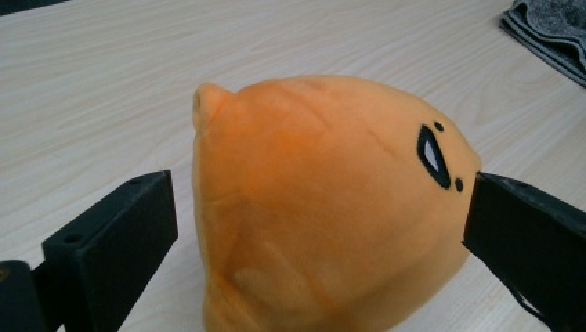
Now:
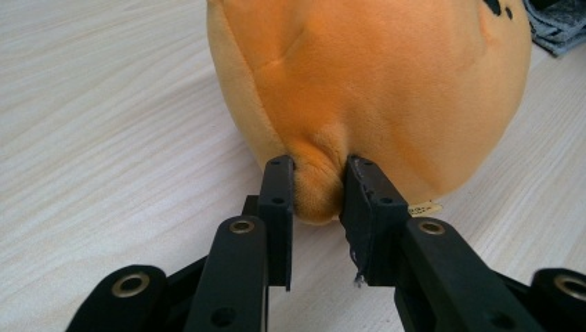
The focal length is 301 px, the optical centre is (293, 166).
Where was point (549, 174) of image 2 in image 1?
out of view
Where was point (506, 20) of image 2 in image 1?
moved
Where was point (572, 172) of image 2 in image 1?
out of view
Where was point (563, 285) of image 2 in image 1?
on the gripper
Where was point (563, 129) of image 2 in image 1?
out of view
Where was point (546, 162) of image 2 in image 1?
out of view
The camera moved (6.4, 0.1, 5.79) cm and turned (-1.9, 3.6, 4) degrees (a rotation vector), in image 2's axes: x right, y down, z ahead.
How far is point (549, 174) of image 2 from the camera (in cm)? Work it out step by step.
Match in image 1: out of view, so can't triangulate
Depth ≈ 18.8 cm
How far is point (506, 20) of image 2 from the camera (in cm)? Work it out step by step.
Match in image 1: it moved, so can't triangulate
Depth ≈ 10.9 cm
